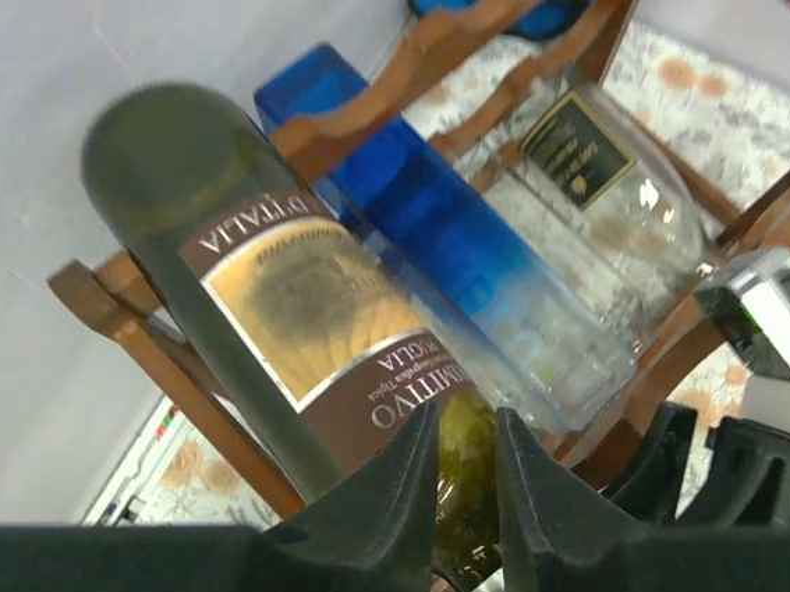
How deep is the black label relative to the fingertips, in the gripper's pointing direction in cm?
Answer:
around 36 centimeters
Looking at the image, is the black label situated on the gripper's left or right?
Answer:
right
